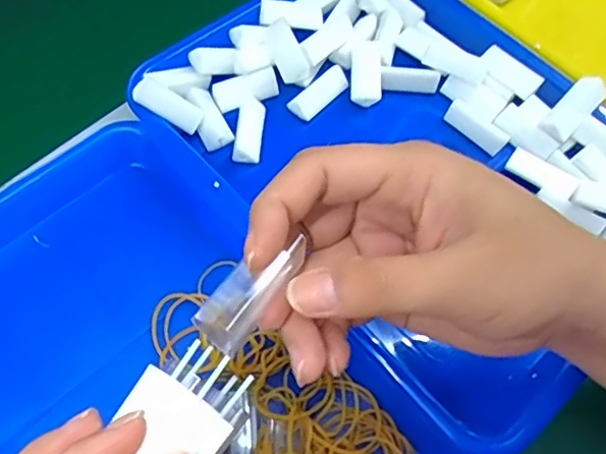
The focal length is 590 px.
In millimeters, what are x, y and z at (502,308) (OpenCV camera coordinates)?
(74, 30, 221)

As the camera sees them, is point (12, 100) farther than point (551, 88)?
Yes

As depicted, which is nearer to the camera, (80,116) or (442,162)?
(442,162)

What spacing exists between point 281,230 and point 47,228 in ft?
0.707

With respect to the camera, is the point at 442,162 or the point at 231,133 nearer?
the point at 442,162

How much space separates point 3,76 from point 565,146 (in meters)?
0.555

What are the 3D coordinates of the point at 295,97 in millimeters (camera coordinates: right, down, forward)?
(-5, -91, 417)

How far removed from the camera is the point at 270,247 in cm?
22.1

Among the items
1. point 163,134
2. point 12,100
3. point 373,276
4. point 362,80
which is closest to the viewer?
point 373,276

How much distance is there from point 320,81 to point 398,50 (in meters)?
0.074

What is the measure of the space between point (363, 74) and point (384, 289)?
23.9 centimetres

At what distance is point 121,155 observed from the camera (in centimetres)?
38.2

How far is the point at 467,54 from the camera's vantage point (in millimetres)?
429

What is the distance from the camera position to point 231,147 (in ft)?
1.314

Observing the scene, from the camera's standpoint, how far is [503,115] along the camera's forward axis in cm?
42.1

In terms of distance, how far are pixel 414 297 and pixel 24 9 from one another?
0.581m

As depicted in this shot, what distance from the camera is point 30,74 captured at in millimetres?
633

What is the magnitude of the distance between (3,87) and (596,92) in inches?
22.36

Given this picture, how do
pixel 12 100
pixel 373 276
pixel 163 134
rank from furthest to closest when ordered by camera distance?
pixel 12 100 → pixel 163 134 → pixel 373 276

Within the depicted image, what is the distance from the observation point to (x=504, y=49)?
431 millimetres

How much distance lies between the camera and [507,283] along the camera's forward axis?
0.218 metres

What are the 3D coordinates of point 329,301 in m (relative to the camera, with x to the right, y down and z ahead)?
(0.010, 0.029, 0.226)

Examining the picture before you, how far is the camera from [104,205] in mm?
382
